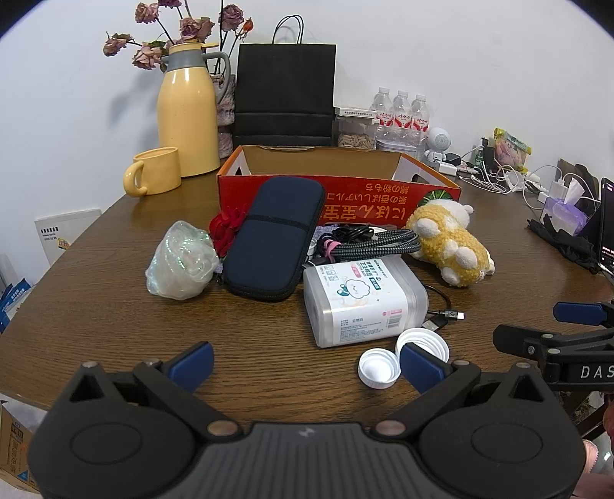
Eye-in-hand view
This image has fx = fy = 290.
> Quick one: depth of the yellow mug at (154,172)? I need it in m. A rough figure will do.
0.45m from the camera.
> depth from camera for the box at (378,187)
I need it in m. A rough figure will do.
0.33m from the camera.
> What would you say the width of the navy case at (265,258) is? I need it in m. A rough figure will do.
It measures about 0.07m.
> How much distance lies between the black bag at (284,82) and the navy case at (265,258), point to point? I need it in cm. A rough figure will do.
Around 59cm, point to point.
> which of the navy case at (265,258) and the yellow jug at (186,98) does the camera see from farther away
The yellow jug, it's more distant.
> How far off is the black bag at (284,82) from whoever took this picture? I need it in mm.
The camera is 595mm from the black bag at (284,82).
